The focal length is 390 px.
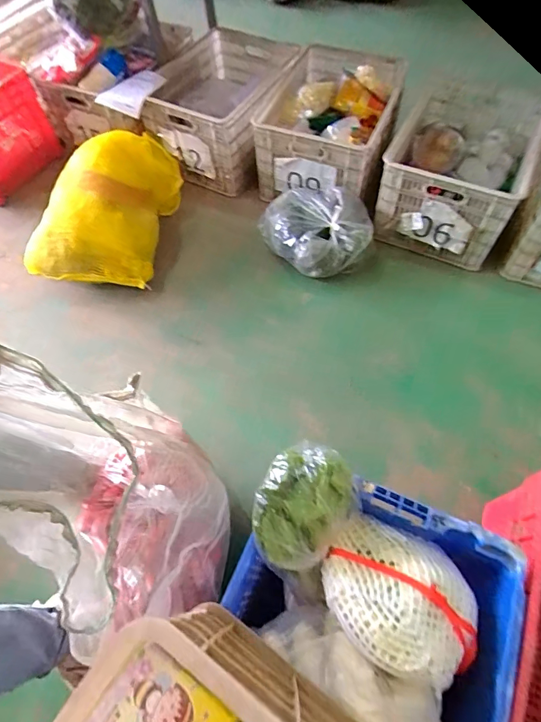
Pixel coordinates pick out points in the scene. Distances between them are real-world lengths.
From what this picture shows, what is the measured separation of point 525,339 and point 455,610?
2.359 feet

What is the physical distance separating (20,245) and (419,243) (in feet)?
4.297

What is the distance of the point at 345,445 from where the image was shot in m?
1.020

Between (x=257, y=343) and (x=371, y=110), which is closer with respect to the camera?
(x=257, y=343)

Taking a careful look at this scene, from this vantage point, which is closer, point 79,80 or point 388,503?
point 388,503

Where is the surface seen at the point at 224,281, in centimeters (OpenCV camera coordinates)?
(-15.1, -26.3, 131.4)

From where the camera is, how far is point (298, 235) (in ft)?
3.823

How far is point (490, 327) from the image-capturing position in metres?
1.052

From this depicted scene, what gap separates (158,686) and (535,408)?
0.965 metres

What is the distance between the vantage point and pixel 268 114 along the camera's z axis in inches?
52.19

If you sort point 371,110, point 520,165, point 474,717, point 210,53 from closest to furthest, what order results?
point 474,717 < point 520,165 < point 371,110 < point 210,53

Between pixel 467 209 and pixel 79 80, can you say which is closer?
pixel 467 209

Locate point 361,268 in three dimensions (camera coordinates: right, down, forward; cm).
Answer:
(28.9, -28.9, 123.4)

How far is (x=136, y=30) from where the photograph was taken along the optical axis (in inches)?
52.90

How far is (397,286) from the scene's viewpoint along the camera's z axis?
1.216 meters

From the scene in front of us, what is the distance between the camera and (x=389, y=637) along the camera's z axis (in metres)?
0.520

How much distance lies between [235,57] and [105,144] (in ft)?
2.388

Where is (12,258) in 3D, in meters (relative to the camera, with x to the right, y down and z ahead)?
(-0.856, -0.341, 1.334)

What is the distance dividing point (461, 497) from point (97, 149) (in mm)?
1402

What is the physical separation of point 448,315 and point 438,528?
69.0 centimetres

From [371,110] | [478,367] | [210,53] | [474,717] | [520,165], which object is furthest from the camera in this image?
[210,53]

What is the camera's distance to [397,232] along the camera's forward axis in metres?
1.227

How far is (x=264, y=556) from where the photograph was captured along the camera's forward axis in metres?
0.594
